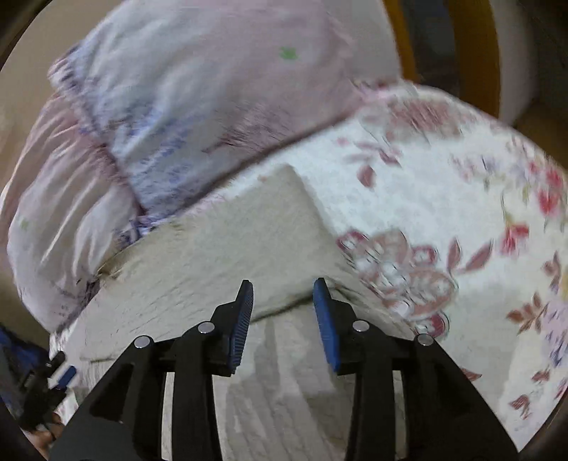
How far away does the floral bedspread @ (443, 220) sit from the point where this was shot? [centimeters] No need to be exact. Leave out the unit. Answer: 15
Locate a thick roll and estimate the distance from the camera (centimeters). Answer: not in this picture
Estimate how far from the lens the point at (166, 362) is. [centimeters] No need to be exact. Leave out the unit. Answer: 6
